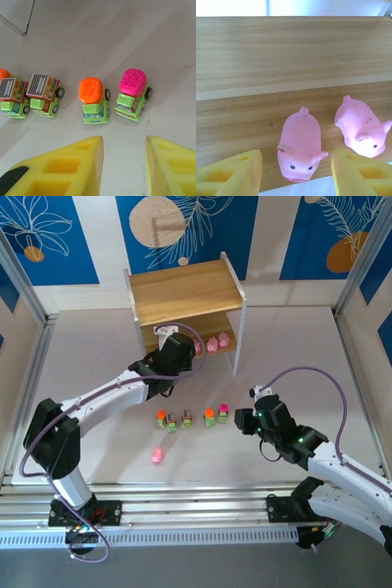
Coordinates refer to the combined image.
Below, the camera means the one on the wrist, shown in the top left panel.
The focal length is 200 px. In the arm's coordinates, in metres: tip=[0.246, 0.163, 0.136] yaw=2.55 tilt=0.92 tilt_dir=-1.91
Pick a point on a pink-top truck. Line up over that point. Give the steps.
Pink-top truck: at (133, 91)
Spot straight below the gripper: (162, 154)
Gap right in the picture ≈ -0.020 m
Gap up in the picture ≈ 0.058 m
Picture right, in the arm's axes = (cos(yaw), sin(yaw)) = (cos(2.55), sin(2.55)) = (-0.830, 0.558)
Picture up, in the arm's axes = (-sin(yaw), cos(yaw)) = (-0.558, -0.830)
Move = gap right · picture right + gap up · picture up = -0.020 · (-0.830, 0.558) + 0.058 · (-0.558, -0.830) = (-0.016, -0.059) m
New position = tip + move = (0.246, 0.163) + (-0.016, -0.059) = (0.230, 0.104) m
Length of the move = √((-0.016)² + (-0.059)²) = 0.061 m
Already lined up (within 0.02 m)? 0.061 ≥ 0.02, so no
